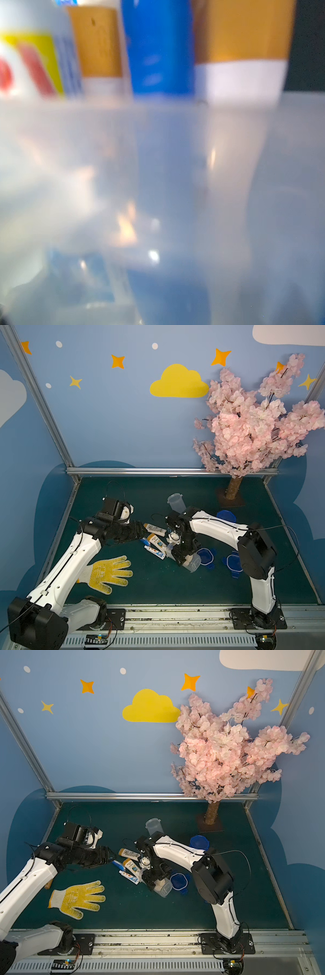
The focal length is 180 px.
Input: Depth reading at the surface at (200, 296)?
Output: roughly 66 millimetres
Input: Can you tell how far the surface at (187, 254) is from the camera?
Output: roughly 112 millimetres
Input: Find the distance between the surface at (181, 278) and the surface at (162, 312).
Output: roughly 47 millimetres
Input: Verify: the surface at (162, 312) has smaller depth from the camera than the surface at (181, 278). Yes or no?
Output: no
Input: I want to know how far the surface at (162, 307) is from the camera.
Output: roughly 105 millimetres
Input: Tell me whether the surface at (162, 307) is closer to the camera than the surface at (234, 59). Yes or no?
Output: no
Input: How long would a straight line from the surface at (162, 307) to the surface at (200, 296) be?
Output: roughly 51 millimetres
